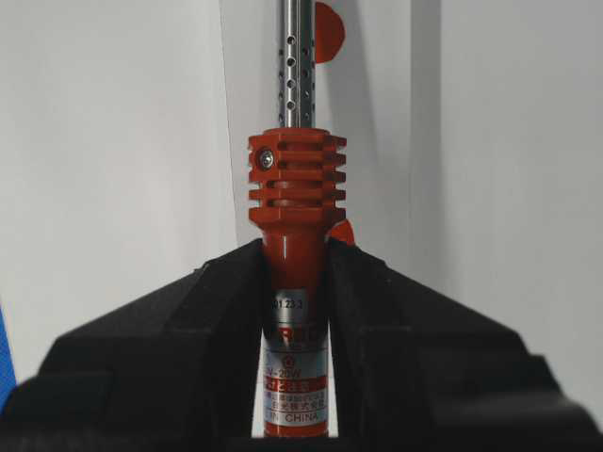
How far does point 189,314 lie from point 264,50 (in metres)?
0.109

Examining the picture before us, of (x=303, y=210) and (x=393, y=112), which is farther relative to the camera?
(x=393, y=112)

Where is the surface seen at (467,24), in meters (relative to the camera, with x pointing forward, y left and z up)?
(0.191, -0.053, 0.066)

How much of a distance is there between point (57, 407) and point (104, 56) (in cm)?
14.8

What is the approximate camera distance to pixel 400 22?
0.181 metres

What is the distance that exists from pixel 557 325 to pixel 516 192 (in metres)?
0.052

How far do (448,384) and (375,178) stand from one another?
0.121 metres

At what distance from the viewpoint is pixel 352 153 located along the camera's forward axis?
18.5 centimetres

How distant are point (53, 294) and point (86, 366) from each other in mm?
148

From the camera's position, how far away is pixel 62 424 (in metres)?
0.065

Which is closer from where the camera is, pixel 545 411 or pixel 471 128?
pixel 545 411

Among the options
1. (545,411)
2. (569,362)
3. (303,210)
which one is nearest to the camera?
(545,411)

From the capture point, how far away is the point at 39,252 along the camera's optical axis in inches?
8.14

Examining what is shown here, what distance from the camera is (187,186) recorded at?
20.2cm

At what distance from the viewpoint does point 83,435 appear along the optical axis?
64 millimetres

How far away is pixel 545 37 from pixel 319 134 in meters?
0.095

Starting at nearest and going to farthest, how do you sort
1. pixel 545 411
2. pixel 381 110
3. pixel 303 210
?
pixel 545 411, pixel 303 210, pixel 381 110

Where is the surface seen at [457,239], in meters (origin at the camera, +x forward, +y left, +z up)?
(0.209, -0.054, -0.002)

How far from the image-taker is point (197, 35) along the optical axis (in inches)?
7.47

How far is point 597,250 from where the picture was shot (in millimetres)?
211

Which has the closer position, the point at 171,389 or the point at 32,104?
the point at 171,389

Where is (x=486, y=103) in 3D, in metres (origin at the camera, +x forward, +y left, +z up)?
(0.197, -0.061, 0.042)

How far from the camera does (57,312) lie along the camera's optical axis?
0.212 m
